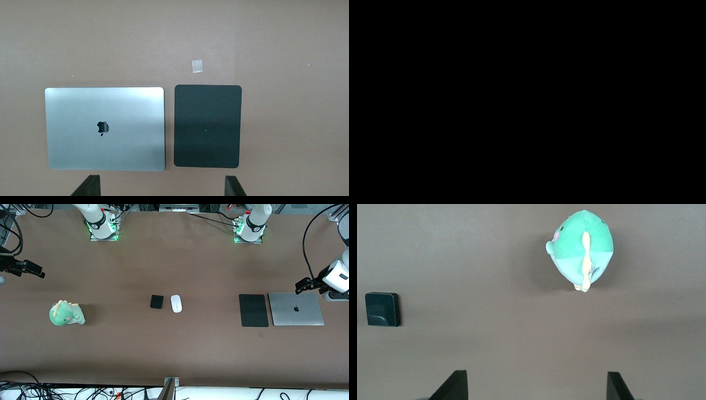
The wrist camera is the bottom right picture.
Q1. Width of the phone located at (381, 309) greater than 0.2 m?
A1. no

Q2. What distance separates the phone located at (381, 309) from the camera (m)?
A2. about 0.583 m

